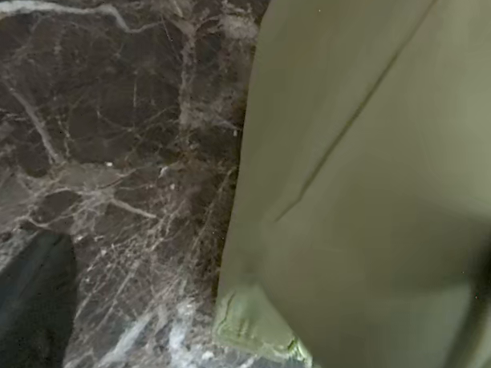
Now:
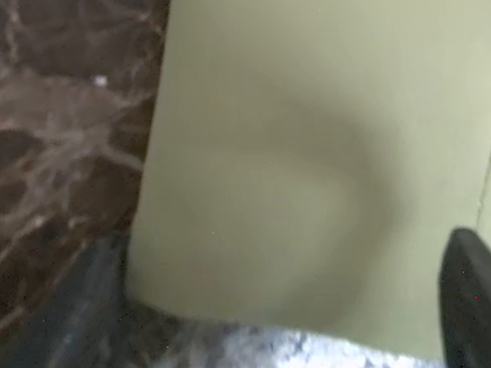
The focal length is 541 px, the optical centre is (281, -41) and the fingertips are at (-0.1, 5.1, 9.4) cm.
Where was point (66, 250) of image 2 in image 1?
[93, 252]
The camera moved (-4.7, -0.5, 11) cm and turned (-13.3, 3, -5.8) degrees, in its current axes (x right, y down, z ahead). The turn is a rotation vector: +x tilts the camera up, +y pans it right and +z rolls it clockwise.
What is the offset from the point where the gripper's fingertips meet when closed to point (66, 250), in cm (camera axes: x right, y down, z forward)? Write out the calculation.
Same point in image 1: (93, 252)
Lens distortion: small, but non-square pixels can throw off triangulation
Depth by eye ~ 9.7 cm
Right of the camera ~ -3.9 cm
Down from the camera ~ 4.9 cm
From the fingertips = (right, down, depth) - fingertips = (-3.9, 4.9, 9.7) - (-0.1, 5.1, 9.4) = (-3.8, -0.2, 0.3) cm
Between the fingers? maybe
